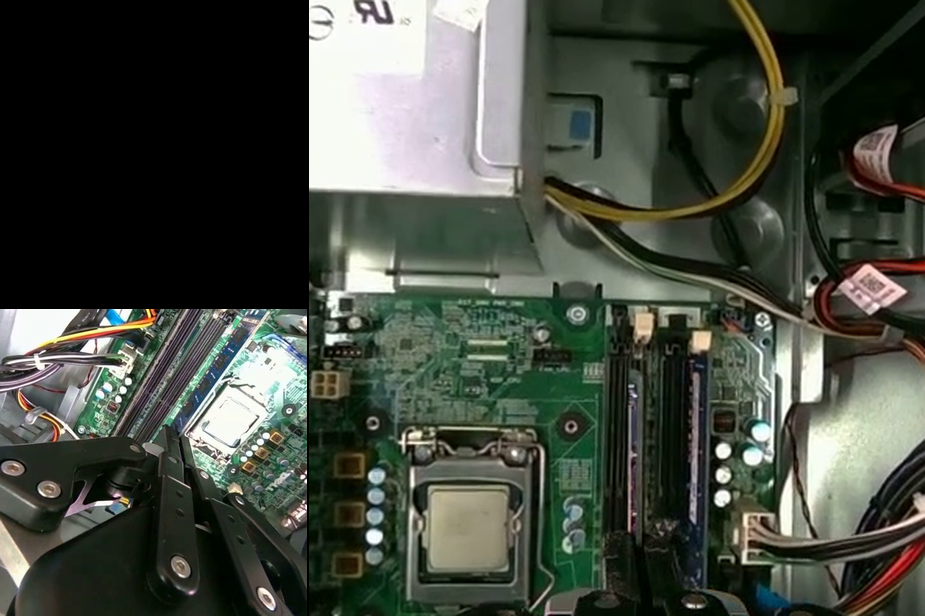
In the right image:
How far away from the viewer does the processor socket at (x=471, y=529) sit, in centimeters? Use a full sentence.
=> From the viewpoint of this photo, the processor socket at (x=471, y=529) is 22.8cm away.
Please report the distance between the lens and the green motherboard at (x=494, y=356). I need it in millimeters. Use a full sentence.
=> In this image, the depth of the green motherboard at (x=494, y=356) is roughly 237mm.
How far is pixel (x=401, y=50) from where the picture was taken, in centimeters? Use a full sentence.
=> The estimated depth of pixel (x=401, y=50) from the camera is 9.8cm.
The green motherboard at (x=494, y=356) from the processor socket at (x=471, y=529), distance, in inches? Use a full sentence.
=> The green motherboard at (x=494, y=356) and the processor socket at (x=471, y=529) sit about 2.5in from each other.
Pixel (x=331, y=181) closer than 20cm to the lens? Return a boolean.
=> True
